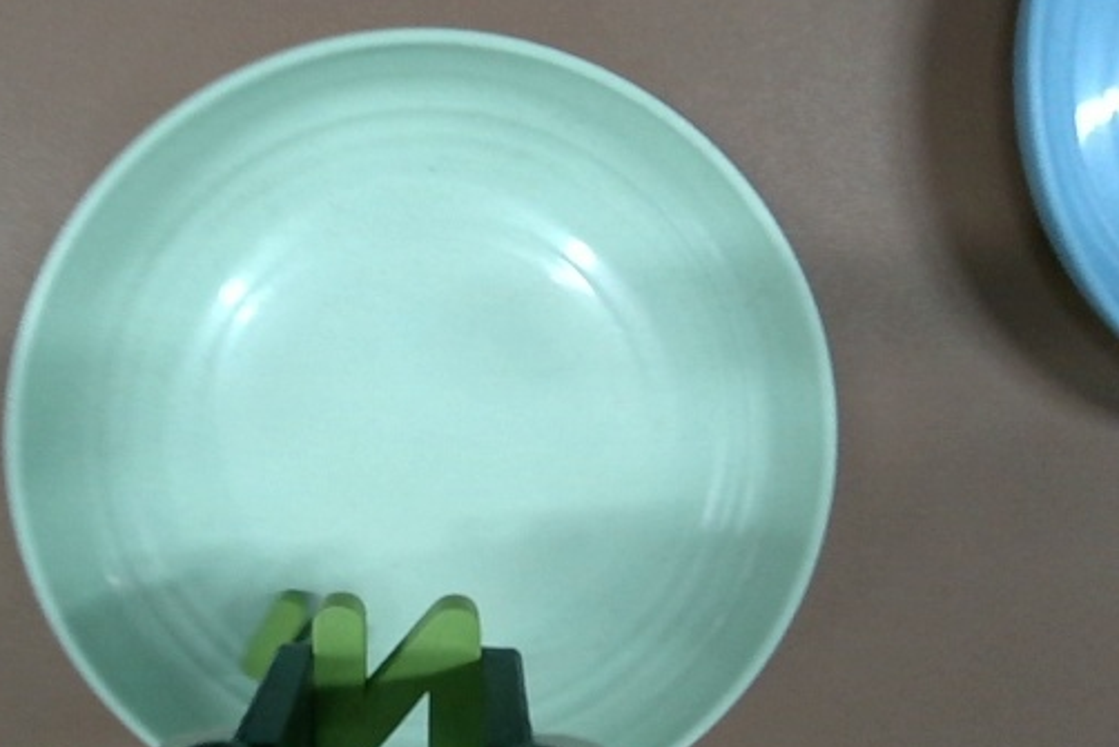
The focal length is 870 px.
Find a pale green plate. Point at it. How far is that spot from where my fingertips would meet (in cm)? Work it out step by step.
Where the fingertips would meet: pixel (396, 722), depth ≈ 16.4 cm
Pale green plate: pixel (422, 319), depth ≈ 22.4 cm
Ahead = object depth - fingertip depth = 22.4 - 16.4 = 6.0 cm
Right of the fingertips ≈ 0.3 cm
Down from the fingertips ≈ -8.2 cm
Total distance = √(ahead² + right² + down²) = √(6.0² + 0.3² + (-8.2)²) = 10.2 cm
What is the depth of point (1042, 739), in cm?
25.3
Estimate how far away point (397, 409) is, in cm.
22.7
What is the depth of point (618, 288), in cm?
22.3
